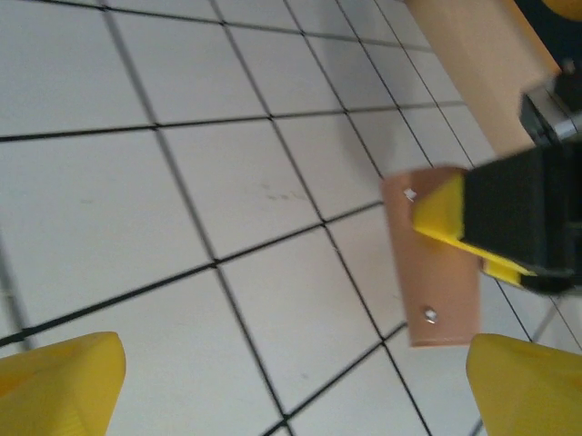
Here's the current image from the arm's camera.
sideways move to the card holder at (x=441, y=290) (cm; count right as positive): +8
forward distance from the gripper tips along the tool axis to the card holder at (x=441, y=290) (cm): 9
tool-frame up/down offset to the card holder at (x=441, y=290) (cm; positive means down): +5
